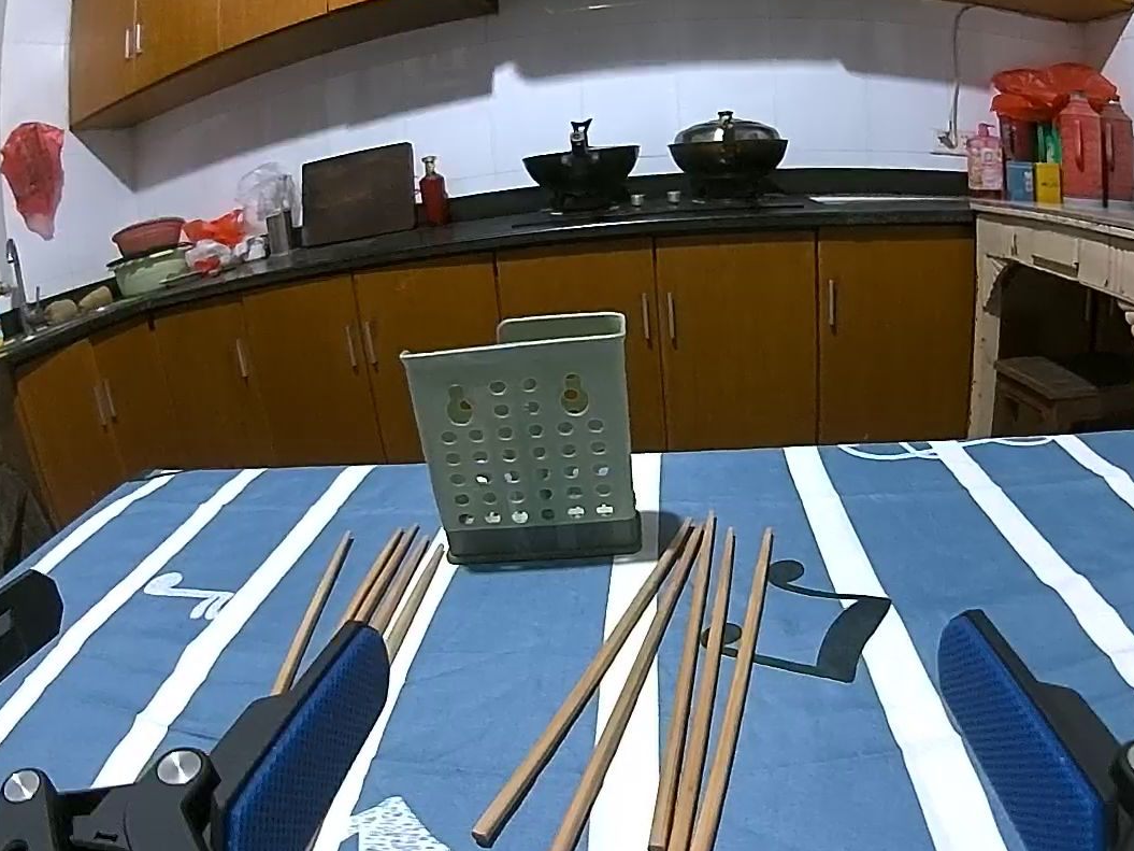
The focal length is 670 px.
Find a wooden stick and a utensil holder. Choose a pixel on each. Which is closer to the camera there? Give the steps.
Wooden stick: at (586, 686), depth: about 29.6 cm
Utensil holder: at (526, 420), depth: about 37.9 cm
Comparison: 29.6 < 37.9
Answer: wooden stick
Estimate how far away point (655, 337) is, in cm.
154.5
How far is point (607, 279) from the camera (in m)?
1.495
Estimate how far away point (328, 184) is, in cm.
187.4
